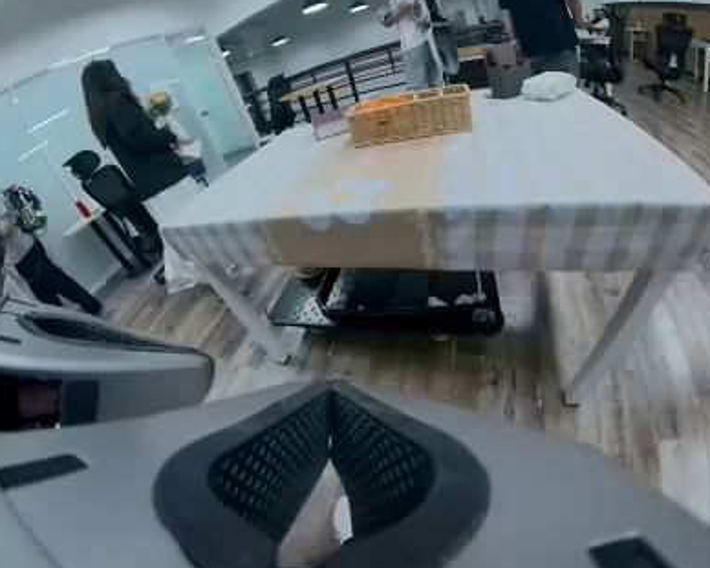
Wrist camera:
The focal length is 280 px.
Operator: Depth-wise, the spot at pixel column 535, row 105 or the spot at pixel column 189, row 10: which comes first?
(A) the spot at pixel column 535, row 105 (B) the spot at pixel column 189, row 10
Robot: (A)
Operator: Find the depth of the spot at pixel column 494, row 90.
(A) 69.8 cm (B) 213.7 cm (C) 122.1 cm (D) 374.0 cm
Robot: (A)
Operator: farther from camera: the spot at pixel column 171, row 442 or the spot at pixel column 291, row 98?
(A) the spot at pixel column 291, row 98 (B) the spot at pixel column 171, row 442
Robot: (A)
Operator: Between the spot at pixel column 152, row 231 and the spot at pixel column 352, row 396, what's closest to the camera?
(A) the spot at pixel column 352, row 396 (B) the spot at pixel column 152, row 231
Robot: (A)
